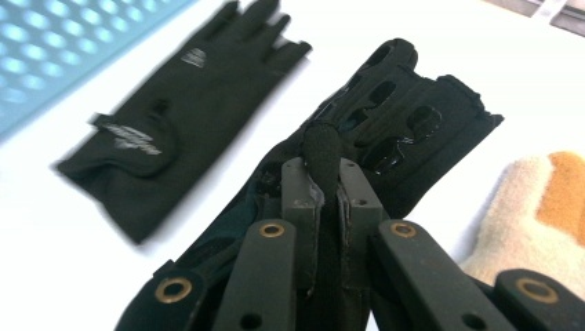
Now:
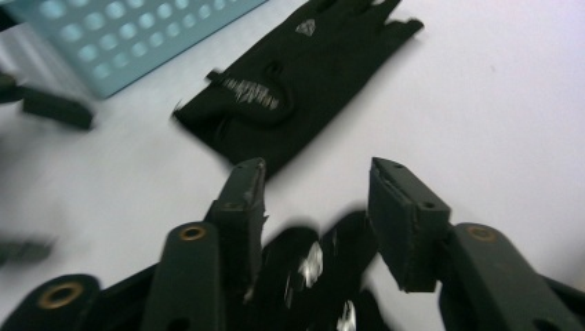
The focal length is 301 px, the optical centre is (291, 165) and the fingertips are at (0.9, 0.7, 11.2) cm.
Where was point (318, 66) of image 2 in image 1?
[204, 102]
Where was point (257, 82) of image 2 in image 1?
[141, 126]
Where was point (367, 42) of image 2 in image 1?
[254, 72]
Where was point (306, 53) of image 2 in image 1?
[192, 89]
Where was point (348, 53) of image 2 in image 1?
[234, 85]
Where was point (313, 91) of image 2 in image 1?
[197, 132]
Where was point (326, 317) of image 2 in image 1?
out of view
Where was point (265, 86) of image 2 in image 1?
[149, 130]
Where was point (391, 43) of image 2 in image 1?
[277, 71]
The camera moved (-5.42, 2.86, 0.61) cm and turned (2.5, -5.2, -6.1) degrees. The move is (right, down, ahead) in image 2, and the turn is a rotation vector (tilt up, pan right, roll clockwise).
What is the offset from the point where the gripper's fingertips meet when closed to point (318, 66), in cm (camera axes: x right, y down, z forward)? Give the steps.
In image 1: (204, 102)
Lens distortion: small
With the camera's turn undone = (204, 102) rotated by (-2.5, 5.2, 6.1) degrees = (240, 110)
Parallax in x = 240 − 318 = -78 px
Pixels from centre = 240 − 291 = -51 px
Depth = (focal length × move right − pixels from centre × move ahead) / parallax = (301 × (-5.42) − (-51) × 0.61) / (-78) = (-1631.42 − (-31.11)) / (-78) = -1600.31 / (-78) = 20.5 cm
Right of the camera = (x − centre x) × depth / focal length = (318 − 291) × 20.5 / 301 = 1.8 cm
Down from the camera = (y − centre y) × depth / focal length = (66 − 165) × 20.5 / 301 = -6.7 cm
From the fingertips = (right, down, depth) − fingertips = (1.8, -6.7, 20.5) − (0.9, 0.7, 11.2) = (0.9, -7.4, 9.3) cm
Between the fingers? no
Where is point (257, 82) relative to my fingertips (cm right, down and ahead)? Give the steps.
In image 1: (141, 126)
Lens distortion: small
With the camera's turn undone = (141, 126) rotated by (-2.5, 5.2, 6.1) degrees = (178, 127)
Parallax in x = 178 − 257 = -79 px
Pixels from centre = 178 − 291 = -113 px
Depth = (focal length × move right − pixels from centre × move ahead) / parallax = (301 × (-5.42) − (-113) × 0.61) / (-79) = (-1631.42 − (-68.93)) / (-79) = -1562.49 / (-79) = 19.8 cm
Right of the camera = (x − centre x) × depth / focal length = (257 − 291) × 19.8 / 301 = -2.2 cm
Down from the camera = (y − centre y) × depth / focal length = (82 − 165) × 19.8 / 301 = -5.5 cm
From the fingertips = (right, down, depth) − fingertips = (-2.2, -5.5, 19.8) − (0.9, 0.7, 11.2) = (-3.1, -6.2, 8.6) cm
Between the fingers? no
